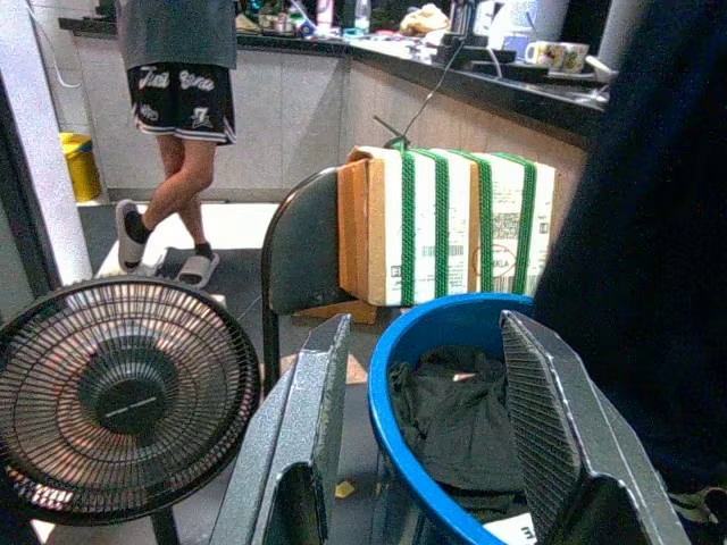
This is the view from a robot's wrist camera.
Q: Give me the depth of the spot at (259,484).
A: Its depth is about 67 millimeters.
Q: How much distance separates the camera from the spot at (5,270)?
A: 833 millimeters from the camera.
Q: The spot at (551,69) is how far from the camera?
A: Maybe 1220 millimeters.
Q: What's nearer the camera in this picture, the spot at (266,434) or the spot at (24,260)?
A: The spot at (266,434) is closer.
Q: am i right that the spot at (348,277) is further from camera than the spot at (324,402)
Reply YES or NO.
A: YES
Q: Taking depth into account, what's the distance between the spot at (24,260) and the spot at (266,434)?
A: About 1043 millimeters apart.
